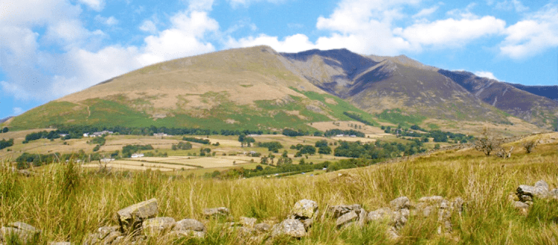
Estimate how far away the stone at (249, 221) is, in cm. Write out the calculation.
Edge pixels: (239, 220), (256, 221)
Actual span ≈ 27.5 cm
Span in the image = √((256 − 239)² + (221 − 220)²) = 17 px
Focal length ≈ 310 px
Distance = focal length × actual span / span in the image = 310 × 27.5 / 17 = 501.5 cm
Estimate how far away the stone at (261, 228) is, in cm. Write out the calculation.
Edge pixels: (253, 227), (270, 227)
Actual span ≈ 26.8 cm
Span in the image = 270 − 253 = 17 px
Distance = focal length × actual span / span in the image = 310 × 26.8 / 17 = 488.7 cm
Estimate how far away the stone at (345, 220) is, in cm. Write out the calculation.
Edge pixels: (335, 223), (357, 213)
Actual span ≈ 39.7 cm
Span in the image = √((357 − 335)² + (223 − 213)²) = 24 px
Distance = focal length × actual span / span in the image = 310 × 39.7 / 24 = 512.8 cm
